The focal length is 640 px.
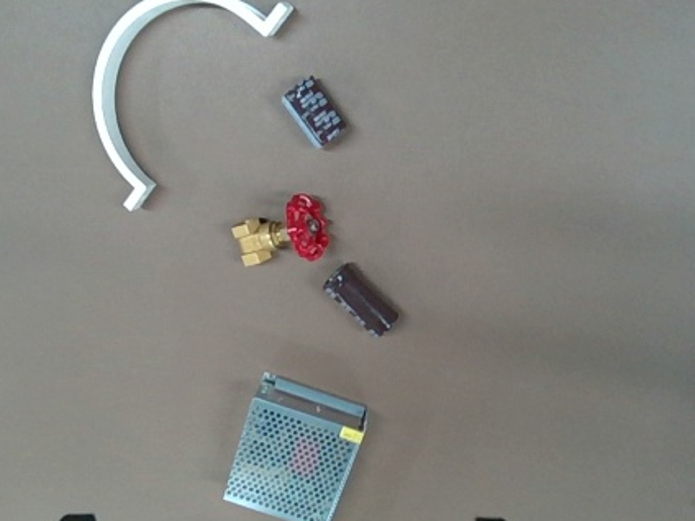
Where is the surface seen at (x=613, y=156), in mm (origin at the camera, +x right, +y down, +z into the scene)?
(200, -78, 493)

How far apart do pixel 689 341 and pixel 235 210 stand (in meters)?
0.39

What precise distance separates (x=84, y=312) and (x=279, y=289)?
0.18 metres

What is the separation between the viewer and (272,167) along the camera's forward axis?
20.33 inches

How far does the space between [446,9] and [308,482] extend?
0.40 metres

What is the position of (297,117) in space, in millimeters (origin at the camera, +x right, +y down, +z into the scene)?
(-38, -105, 480)

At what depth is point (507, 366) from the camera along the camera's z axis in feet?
1.77

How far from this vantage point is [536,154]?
49.8 centimetres

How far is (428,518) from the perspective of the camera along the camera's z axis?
584 millimetres

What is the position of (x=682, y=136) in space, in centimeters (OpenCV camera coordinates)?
(24.8, -9.1, 48.6)

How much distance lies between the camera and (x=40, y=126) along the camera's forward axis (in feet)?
1.71

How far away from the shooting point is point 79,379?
0.58 metres

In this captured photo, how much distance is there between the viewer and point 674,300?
1.694 ft

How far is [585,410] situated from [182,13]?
46.1cm

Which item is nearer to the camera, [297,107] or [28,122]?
[297,107]

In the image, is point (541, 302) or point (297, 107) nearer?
point (297, 107)

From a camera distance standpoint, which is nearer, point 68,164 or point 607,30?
point 607,30

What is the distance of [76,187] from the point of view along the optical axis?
1.747ft

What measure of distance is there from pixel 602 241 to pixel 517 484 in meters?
0.23

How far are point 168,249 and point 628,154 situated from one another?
1.230 ft

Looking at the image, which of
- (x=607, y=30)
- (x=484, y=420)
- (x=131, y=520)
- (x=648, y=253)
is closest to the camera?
(x=607, y=30)

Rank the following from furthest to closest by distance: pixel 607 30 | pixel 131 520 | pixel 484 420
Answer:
pixel 131 520, pixel 484 420, pixel 607 30

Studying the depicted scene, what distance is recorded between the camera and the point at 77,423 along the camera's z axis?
589mm
